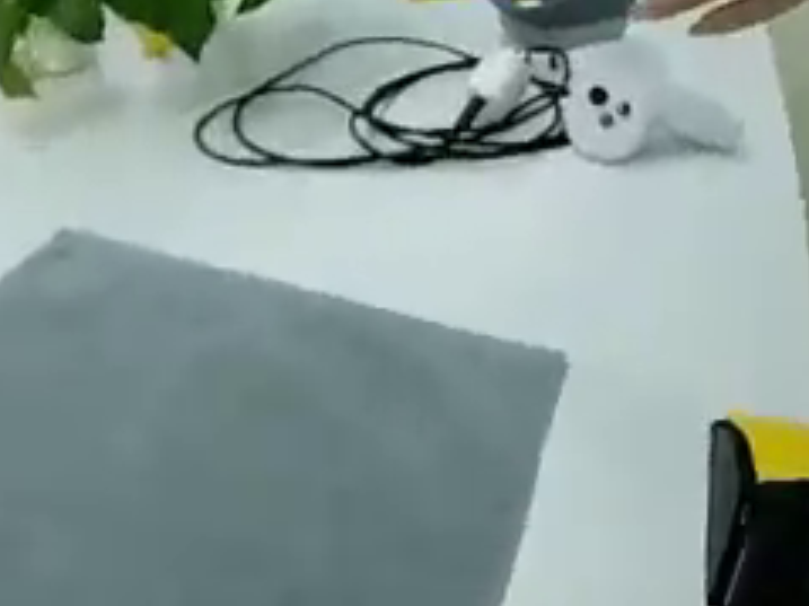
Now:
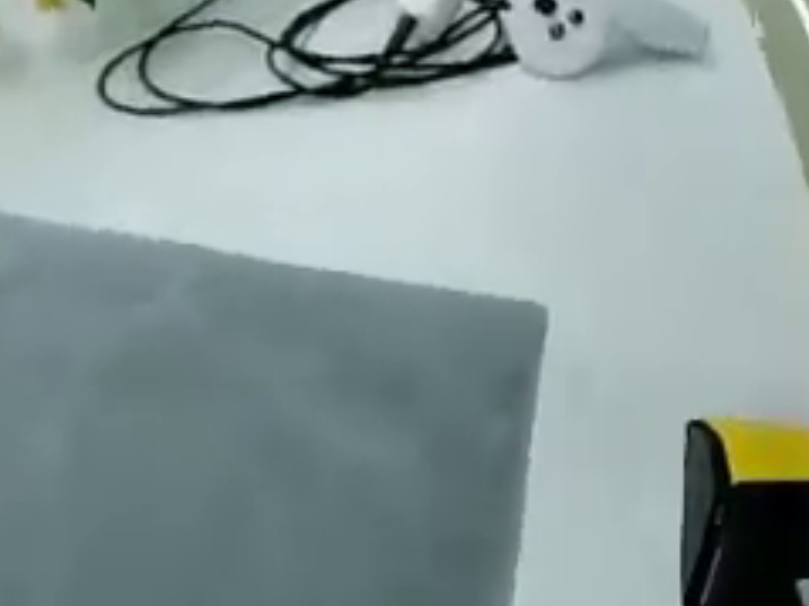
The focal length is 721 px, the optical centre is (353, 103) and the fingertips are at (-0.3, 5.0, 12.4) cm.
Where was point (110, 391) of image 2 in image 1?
[177, 399]
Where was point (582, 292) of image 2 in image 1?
[603, 348]
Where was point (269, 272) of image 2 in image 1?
[334, 308]
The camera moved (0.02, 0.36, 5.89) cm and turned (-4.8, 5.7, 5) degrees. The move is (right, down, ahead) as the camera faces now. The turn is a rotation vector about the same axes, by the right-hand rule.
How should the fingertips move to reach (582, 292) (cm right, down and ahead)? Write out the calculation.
Match in image 1: (603, 348)
Lens distortion: too large to triangulate
Depth by eye ≈ 29.5 cm
Right of the camera ≈ 10.0 cm
Down from the camera ≈ 8.3 cm
From the fingertips = (right, down, depth) - fingertips = (10.0, 8.3, 29.5) - (-0.3, 5.0, 12.4) = (10.3, 3.3, 17.1) cm
Between the fingers? no
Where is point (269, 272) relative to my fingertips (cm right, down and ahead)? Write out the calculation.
Match in image 1: (334, 308)
Lens distortion: too large to triangulate
Depth by eye ≈ 32.9 cm
Right of the camera ≈ -3.9 cm
Down from the camera ≈ 7.9 cm
From the fingertips = (right, down, depth) - fingertips = (-3.9, 7.9, 32.9) - (-0.3, 5.0, 12.4) = (-3.6, 2.9, 20.5) cm
Between the fingers? no
